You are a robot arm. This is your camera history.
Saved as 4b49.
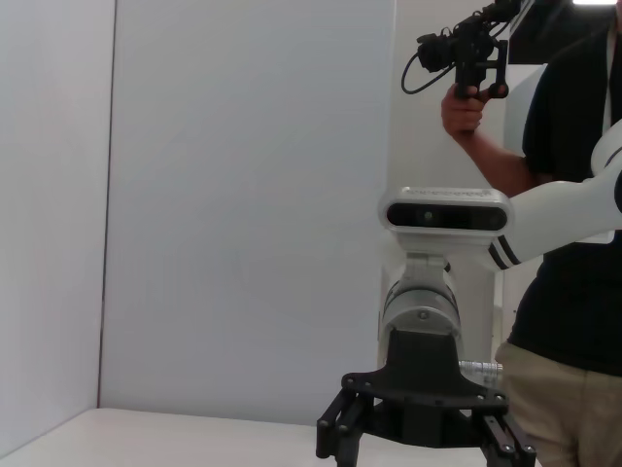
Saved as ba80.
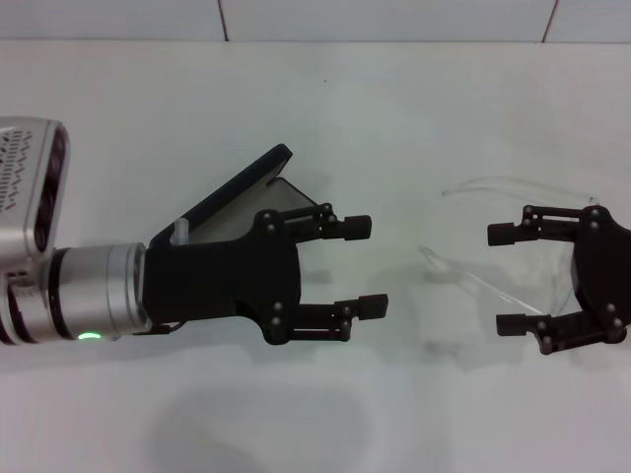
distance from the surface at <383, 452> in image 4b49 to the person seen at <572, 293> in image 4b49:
429 millimetres
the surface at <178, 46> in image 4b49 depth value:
855 millimetres
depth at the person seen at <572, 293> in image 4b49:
936 millimetres
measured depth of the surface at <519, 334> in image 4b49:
1000 millimetres
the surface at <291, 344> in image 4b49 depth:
827 millimetres
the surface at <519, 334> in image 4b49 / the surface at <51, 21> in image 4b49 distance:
833 millimetres
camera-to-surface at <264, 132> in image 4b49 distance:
842 millimetres
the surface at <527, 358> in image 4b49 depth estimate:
978 millimetres
